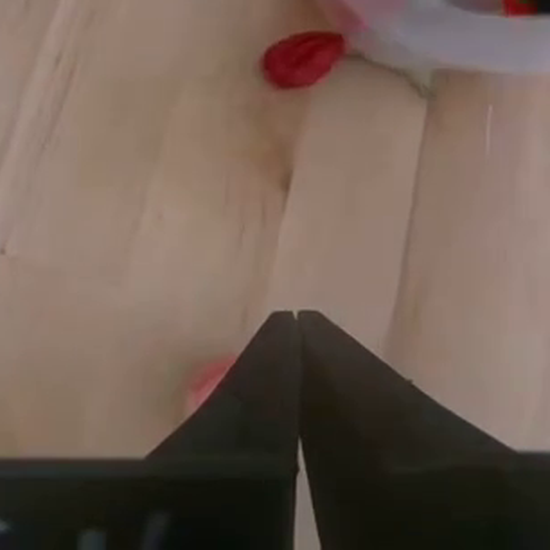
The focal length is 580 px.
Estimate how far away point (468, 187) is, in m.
0.217
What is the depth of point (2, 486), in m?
0.035
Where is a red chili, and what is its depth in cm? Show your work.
Position in the image: (304, 56)
Opposite edges: (263, 60), (338, 60)
Apparent span = 338 - 263 = 75 px
True span ≈ 2.7 cm
Distance = focal length × true span / apparent span = 580 × 2.7 / 75 = 20.9 cm
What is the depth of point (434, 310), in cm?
20.4
